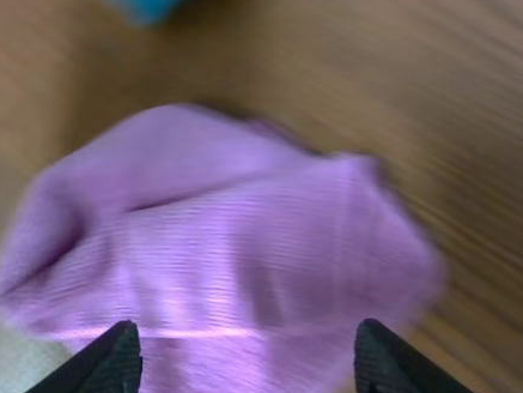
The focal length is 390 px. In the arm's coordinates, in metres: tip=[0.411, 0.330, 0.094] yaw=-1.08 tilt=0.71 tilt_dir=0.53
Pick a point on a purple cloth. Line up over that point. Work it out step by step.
Purple cloth: pixel (223, 236)
Where the gripper would land: (248, 338)
Gap right in the image ≈ -0.010 m
Gap up in the image ≈ 0.041 m
Image right, in the arm's axes = (cos(yaw), sin(yaw)) = (cos(-1.08), sin(-1.08)) = (0.471, -0.882)
Image up, in the arm's axes = (-sin(yaw), cos(yaw)) = (0.882, 0.471)
Move = gap right * image right + gap up * image up = -0.010 * (0.471, -0.882) + 0.041 * (0.882, 0.471) = (0.031, 0.028) m
New position = tip + move = (0.411, 0.330) + (0.031, 0.028) = (0.442, 0.358) m
Length of the move = sqrt(0.031^2 + 0.028^2) = 0.042 m
Already lined up (within 0.02 m)? 0.042 >= 0.02, so no
